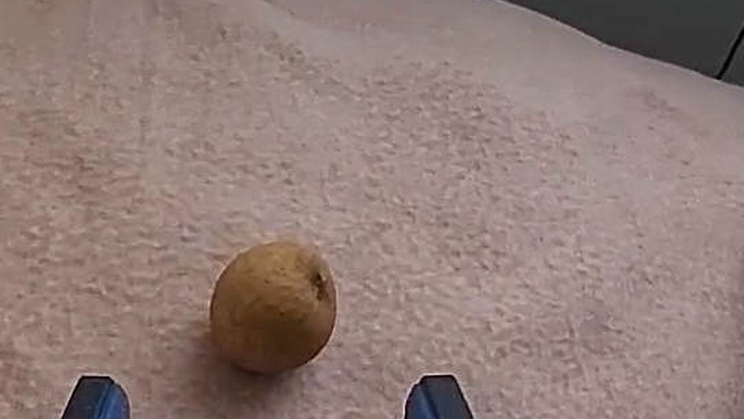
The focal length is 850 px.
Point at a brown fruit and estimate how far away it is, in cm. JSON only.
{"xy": [272, 307], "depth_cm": 15.6}
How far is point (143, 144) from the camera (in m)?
0.20
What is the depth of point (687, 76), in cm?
31.1
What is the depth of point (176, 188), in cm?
19.4
